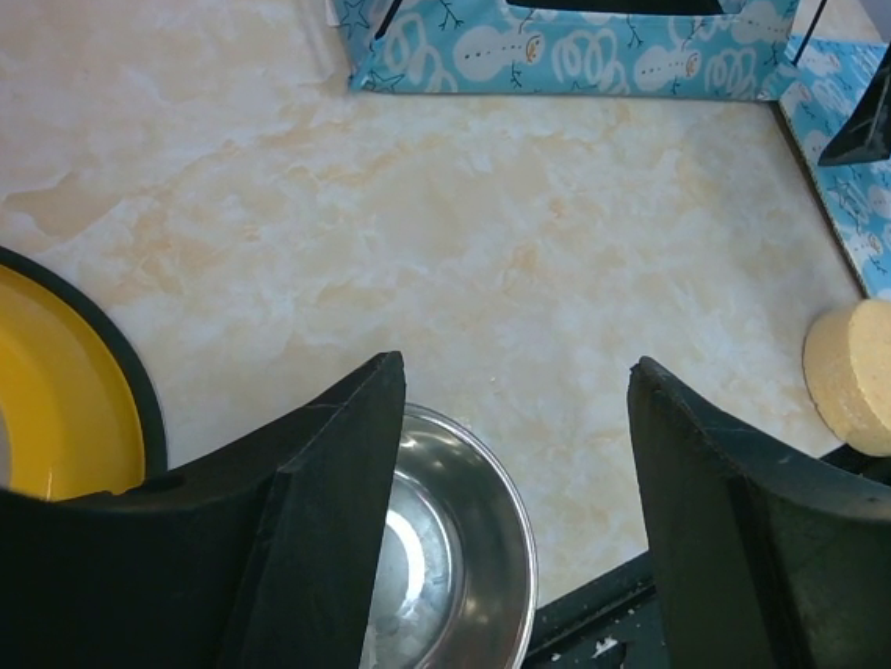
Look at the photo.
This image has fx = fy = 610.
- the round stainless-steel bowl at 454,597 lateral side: Left.
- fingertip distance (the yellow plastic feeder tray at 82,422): 17 cm.
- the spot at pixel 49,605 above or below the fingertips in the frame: Below.
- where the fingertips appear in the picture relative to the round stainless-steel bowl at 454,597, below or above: Above.
